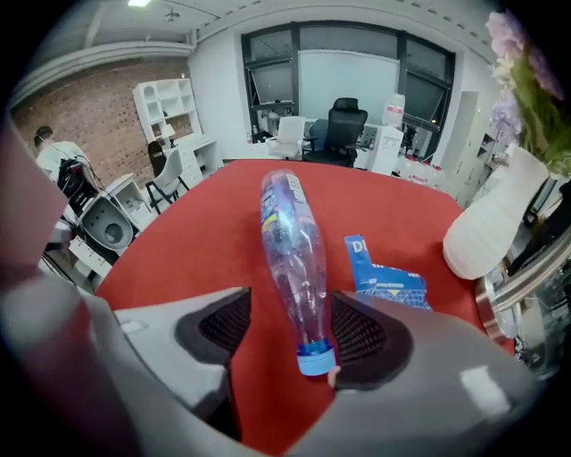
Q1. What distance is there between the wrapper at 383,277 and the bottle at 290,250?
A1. 4.0 inches

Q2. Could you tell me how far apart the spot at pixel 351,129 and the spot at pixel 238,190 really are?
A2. 65.5 inches

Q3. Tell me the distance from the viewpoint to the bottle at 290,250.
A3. 4.1 inches

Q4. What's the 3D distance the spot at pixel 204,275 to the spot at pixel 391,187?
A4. 17.0 inches

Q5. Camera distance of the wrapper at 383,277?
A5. 4.6 inches

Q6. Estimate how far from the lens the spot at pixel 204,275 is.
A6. 6.1 inches

